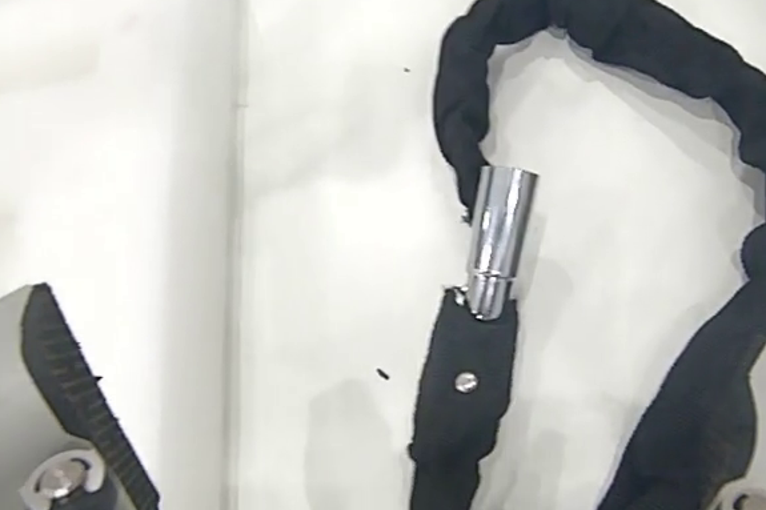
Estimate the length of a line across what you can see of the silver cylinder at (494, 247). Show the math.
Real span ~ 4.8 cm
Endpoints: (482, 320), (509, 167)
Apparent span = sqrt((509 - 482)**2 + (320 - 167)**2) = 155 px
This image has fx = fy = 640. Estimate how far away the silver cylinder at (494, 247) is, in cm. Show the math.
Distance from the camera = focal length * real span / apparent span = 640 * 4.8 / 155 = 19.8 cm
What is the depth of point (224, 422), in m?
0.23
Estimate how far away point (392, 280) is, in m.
0.24
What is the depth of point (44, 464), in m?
0.08
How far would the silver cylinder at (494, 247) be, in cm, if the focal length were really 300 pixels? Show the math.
Distance from the camera = focal length * real span / apparent span = 300 * 4.8 / 155 = 9.3 cm
